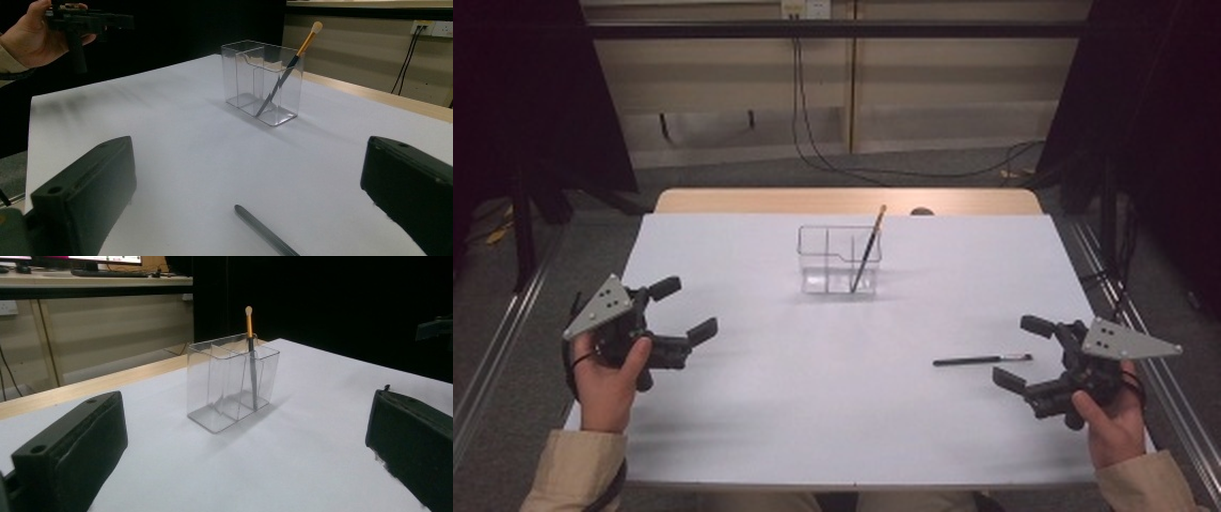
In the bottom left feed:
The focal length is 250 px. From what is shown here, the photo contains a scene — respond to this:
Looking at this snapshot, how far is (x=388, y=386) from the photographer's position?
481 mm

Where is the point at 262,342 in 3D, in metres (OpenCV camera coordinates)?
(0.110, -0.132, 0.775)

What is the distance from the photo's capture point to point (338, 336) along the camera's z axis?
1.20m

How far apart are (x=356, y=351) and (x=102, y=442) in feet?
4.21

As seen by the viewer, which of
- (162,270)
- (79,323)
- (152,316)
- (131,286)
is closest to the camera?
(131,286)

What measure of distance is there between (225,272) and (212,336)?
39.1 centimetres

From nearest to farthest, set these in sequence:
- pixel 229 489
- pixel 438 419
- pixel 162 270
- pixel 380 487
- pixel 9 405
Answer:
pixel 438 419
pixel 229 489
pixel 380 487
pixel 9 405
pixel 162 270

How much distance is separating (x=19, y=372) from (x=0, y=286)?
0.48 metres

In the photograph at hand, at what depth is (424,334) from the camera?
1.302ft

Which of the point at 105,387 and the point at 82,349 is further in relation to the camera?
the point at 82,349

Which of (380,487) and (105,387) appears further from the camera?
(105,387)

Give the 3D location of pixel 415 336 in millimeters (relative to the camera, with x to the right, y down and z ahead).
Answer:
(304, -75, 400)

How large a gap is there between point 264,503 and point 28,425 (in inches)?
11.32

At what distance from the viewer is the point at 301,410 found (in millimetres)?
382

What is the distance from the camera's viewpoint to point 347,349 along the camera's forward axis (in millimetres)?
1190

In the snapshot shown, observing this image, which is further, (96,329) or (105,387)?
(96,329)

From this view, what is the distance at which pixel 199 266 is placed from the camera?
4.303ft

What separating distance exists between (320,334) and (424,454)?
129.3 cm

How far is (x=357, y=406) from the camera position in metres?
0.41

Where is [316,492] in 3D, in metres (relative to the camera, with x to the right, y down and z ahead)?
(0.088, 0.106, 0.242)

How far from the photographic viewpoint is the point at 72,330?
1.31 m

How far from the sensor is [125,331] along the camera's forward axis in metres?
1.56

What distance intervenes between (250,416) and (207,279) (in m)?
1.20
